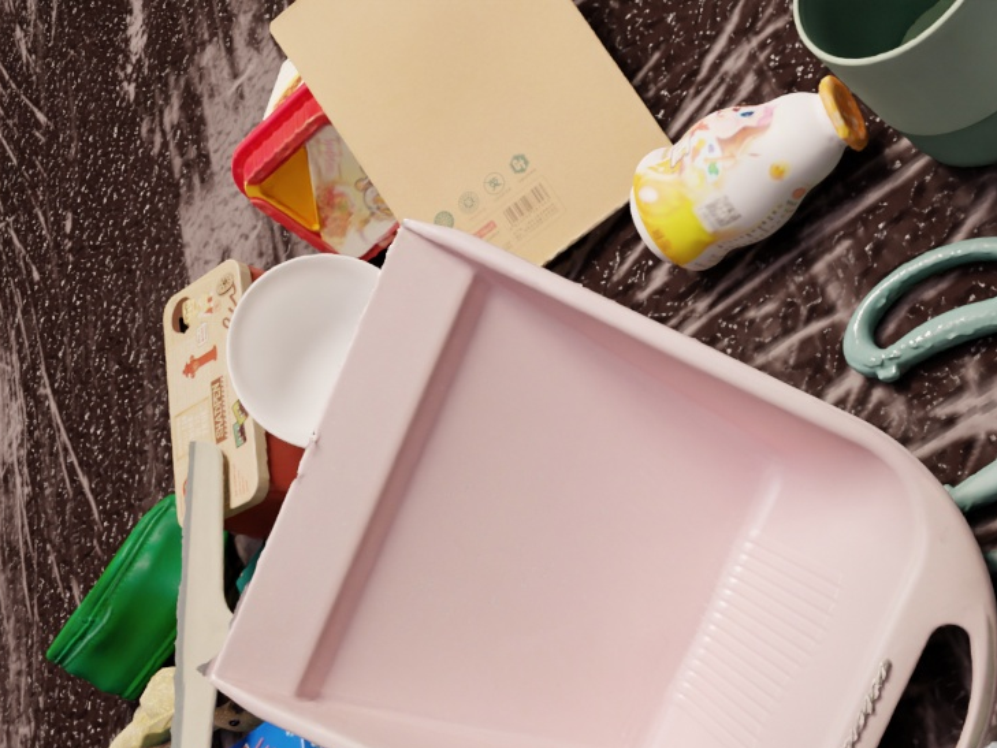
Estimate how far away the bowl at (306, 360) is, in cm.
77.3
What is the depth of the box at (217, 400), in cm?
83.4
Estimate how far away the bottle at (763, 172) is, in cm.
58.8
